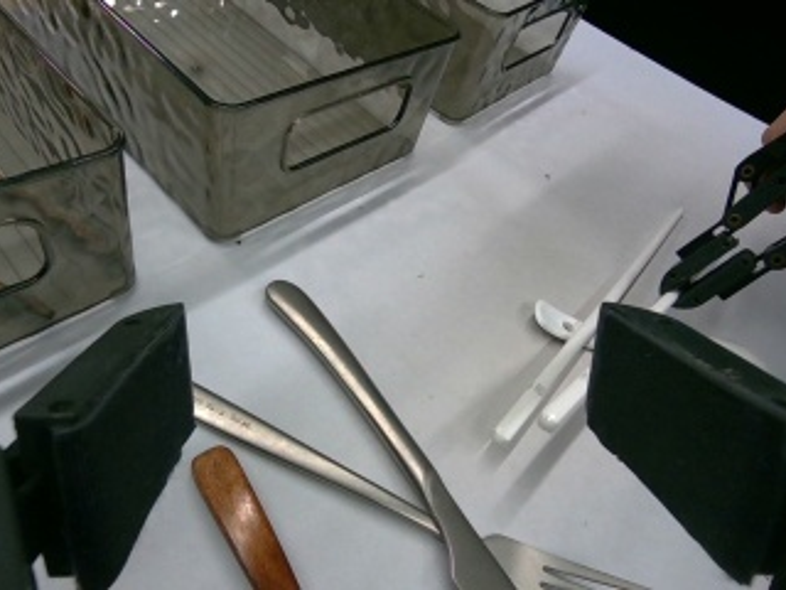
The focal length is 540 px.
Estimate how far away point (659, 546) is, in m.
0.21
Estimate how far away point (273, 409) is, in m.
0.21
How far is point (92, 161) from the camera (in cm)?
16.9
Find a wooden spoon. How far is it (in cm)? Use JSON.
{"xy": [224, 485], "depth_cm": 18.4}
